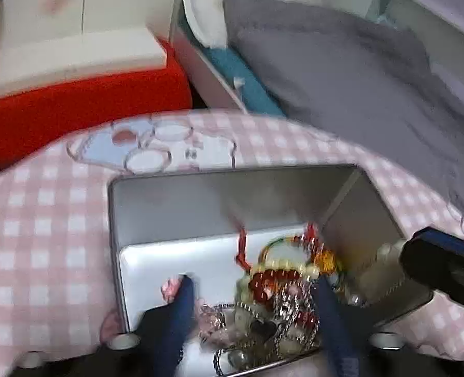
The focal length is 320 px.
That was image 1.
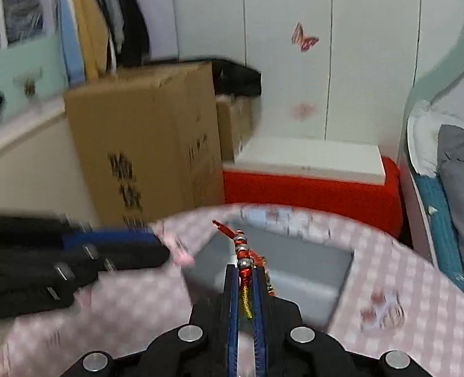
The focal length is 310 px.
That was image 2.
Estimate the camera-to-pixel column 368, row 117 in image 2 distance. 130.5 cm
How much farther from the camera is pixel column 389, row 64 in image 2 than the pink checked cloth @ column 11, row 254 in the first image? 98.2 cm
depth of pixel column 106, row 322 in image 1 15.3 cm
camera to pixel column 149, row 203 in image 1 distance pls 15.6 cm
